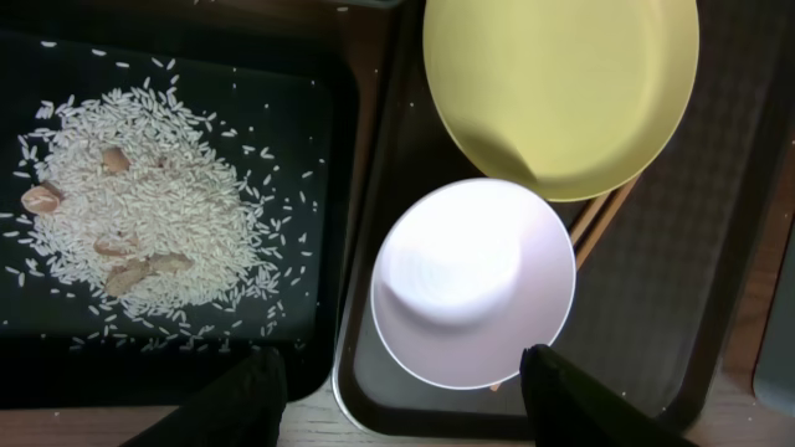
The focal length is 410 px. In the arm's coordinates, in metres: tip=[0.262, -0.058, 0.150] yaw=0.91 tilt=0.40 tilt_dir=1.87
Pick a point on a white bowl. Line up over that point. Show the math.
White bowl: pixel (476, 271)
Where the gripper would land: (339, 251)
Gap right in the picture ≈ 0.090 m
Gap up in the picture ≈ -0.018 m
Picture right, in the arm's axes = (cos(yaw), sin(yaw)) = (cos(0.91), sin(0.91)) = (0.614, 0.790)
Picture up, in the arm's axes = (-sin(yaw), cos(yaw)) = (-0.790, 0.614)
Move = gap right × picture right + gap up × picture up = 0.090 × (0.614, 0.790) + (-0.018) × (-0.790, 0.614) = (0.069, 0.060) m
New position = tip + move = (0.262, -0.058) + (0.069, 0.060) = (0.331, 0.002) m
Distance to move = √(0.069² + 0.060²) = 0.091 m
Lined up already (within 0.02 m)? 0.091 ≥ 0.02, so no
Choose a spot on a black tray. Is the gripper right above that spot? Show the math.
Black tray: pixel (661, 277)
Where the gripper would land: (339, 251)
Gap right in the picture ≈ 0.244 m
Gap up in the picture ≈ -0.031 m
Picture right, in the arm's axes = (cos(yaw), sin(yaw)) = (cos(0.91), sin(0.91)) = (0.614, 0.790)
Picture up, in the arm's axes = (-sin(yaw), cos(yaw)) = (-0.790, 0.614)
Move = gap right × picture right + gap up × picture up = 0.244 × (0.614, 0.790) + (-0.031) × (-0.790, 0.614) = (0.174, 0.174) m
New position = tip + move = (0.262, -0.058) + (0.174, 0.174) = (0.436, 0.116) m
Distance to move = √(0.174² + 0.174²) = 0.246 m
Lined up (within 0.02 m)? 0.246 ≥ 0.02, so no
